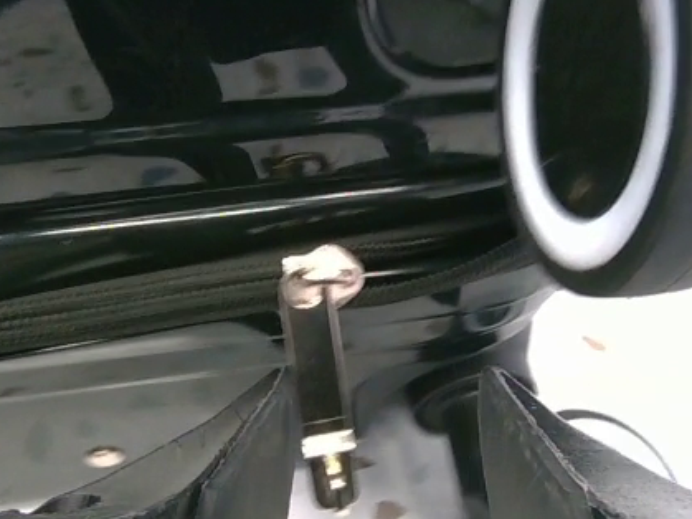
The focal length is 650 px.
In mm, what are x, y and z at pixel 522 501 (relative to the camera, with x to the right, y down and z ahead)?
(27, 36, 94)

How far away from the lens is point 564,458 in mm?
87

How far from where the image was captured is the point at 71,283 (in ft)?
0.491

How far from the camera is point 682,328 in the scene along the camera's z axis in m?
0.274

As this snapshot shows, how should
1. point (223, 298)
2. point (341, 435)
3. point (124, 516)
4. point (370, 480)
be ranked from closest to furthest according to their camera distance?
point (124, 516), point (341, 435), point (223, 298), point (370, 480)

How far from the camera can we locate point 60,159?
0.443 ft

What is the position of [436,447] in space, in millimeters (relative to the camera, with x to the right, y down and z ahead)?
(34, 70, 237)

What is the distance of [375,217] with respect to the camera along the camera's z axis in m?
0.146

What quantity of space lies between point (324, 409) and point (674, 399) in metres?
0.184

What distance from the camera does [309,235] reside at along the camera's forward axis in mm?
147

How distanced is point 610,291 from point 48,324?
0.125m

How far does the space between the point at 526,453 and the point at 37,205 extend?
0.110 meters

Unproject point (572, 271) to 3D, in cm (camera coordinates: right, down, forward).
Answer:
(3.0, 0.2, 8.3)

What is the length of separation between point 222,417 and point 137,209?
0.176ft

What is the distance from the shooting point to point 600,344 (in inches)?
10.55

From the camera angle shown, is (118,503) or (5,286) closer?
(118,503)

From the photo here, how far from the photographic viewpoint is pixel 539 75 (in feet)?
0.298

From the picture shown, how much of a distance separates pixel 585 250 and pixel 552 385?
0.190 meters

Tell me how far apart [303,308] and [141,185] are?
0.042 m

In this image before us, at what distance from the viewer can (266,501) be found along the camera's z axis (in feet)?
0.369

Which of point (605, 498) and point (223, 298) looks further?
point (223, 298)

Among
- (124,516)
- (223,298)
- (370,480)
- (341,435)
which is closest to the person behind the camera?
(124,516)
